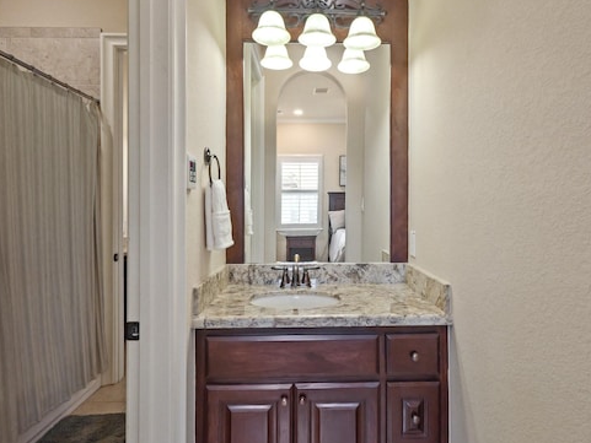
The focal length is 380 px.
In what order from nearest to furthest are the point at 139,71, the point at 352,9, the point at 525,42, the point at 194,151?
the point at 525,42
the point at 139,71
the point at 194,151
the point at 352,9

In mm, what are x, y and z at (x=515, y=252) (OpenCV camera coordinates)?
(549, 76, 914)

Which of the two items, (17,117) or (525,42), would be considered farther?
(17,117)

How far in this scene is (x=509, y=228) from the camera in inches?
37.1

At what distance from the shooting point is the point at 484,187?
1.08 metres

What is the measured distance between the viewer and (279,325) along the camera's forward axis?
4.60ft

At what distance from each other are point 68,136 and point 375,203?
1.79m

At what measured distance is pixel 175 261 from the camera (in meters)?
1.19

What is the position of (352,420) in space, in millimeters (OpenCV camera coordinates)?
(213, 736, 1413)

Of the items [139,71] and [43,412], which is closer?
[139,71]

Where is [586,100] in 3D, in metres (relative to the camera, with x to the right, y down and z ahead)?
(0.53, -0.22, 0.66)

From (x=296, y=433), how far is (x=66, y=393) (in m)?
1.59

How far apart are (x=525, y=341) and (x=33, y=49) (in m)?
3.11

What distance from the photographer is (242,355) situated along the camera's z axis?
142cm

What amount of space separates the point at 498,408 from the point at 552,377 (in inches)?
12.0

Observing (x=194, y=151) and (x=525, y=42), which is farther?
(x=194, y=151)

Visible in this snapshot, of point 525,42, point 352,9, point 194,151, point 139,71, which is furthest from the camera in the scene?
point 352,9

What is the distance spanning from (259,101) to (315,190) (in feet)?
1.87

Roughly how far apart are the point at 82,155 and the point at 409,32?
2012mm

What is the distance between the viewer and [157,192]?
1.17 m

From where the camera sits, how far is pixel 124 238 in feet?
9.38

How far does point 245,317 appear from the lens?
141 cm

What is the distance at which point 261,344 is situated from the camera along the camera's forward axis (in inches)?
56.0
